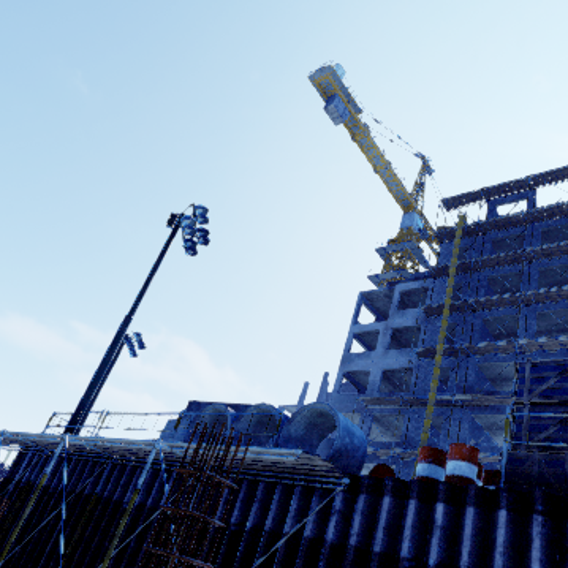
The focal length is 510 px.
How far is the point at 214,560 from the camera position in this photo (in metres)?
10.2

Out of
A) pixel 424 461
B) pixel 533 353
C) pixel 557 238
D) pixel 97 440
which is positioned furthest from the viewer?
pixel 557 238

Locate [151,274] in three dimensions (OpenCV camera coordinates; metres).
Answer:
(-5.58, -0.30, 22.37)

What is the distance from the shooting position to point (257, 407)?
1278 cm

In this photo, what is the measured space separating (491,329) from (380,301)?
11.7 metres

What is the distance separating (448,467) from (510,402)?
26402mm

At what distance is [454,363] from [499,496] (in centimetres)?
3142

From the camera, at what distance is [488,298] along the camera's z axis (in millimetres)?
36674

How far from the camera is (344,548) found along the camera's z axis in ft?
28.1

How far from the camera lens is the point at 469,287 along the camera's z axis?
38.3m

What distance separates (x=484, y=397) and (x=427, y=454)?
25.7 m

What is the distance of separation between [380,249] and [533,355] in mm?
34165

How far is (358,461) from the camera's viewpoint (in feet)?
35.9

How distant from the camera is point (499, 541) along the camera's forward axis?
6.93m

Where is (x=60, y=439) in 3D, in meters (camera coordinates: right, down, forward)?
(-6.10, 4.37, 14.34)

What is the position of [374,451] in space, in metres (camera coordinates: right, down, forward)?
(6.72, 12.33, 35.75)

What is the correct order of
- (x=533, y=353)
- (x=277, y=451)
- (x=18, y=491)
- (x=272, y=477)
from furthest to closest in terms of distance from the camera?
(x=533, y=353), (x=18, y=491), (x=272, y=477), (x=277, y=451)

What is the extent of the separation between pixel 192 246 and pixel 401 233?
156ft

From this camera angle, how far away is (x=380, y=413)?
1519 inches

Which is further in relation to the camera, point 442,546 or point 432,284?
point 432,284

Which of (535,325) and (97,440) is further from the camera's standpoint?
(535,325)

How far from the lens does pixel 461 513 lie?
7.63 m

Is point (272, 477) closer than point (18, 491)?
Yes
